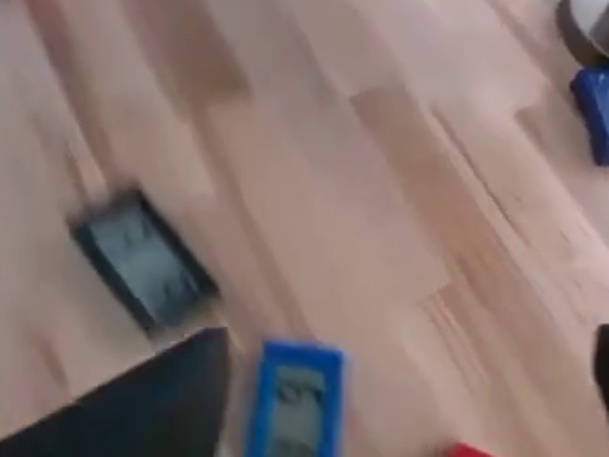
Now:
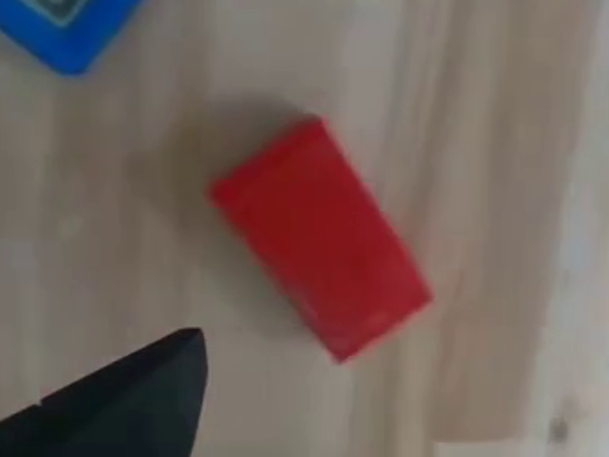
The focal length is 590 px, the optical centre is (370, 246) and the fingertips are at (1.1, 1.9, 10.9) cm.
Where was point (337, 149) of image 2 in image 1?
[479, 451]
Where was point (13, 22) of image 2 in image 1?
out of view
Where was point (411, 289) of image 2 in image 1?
out of view
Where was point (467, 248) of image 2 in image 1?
out of view
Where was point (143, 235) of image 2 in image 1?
out of view
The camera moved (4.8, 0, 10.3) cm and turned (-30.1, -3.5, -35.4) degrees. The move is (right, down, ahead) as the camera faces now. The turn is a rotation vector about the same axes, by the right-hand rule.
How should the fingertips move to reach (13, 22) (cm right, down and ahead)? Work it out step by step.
In image 1: out of view, so can't triangulate
Depth ≈ 12.4 cm
Right of the camera = (x - centre x) · depth / focal length = (13 - 370) · 12.4 / 590 = -7.5 cm
Down from the camera = (y - centre y) · depth / focal length = (22 - 246) · 12.4 / 590 = -4.7 cm
From the fingertips = (right, down, depth) - fingertips = (-7.5, -4.7, 12.4) - (1.1, 1.9, 10.9) = (-8.6, -6.6, 1.5) cm
Would closing now pinch that exact spot? no
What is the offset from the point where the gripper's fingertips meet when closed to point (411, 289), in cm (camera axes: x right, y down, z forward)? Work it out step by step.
In image 1: out of view, so can't triangulate
Depth ≈ 16.4 cm
Right of the camera = (x - centre x) · depth / focal length = (411 - 370) · 16.4 / 590 = 1.1 cm
Down from the camera = (y - centre y) · depth / focal length = (289 - 246) · 16.4 / 590 = 1.2 cm
From the fingertips = (right, down, depth) - fingertips = (1.1, 1.2, 16.4) - (1.1, 1.9, 10.9) = (0.0, -0.7, 5.5) cm
Would closing now pinch that exact spot? no
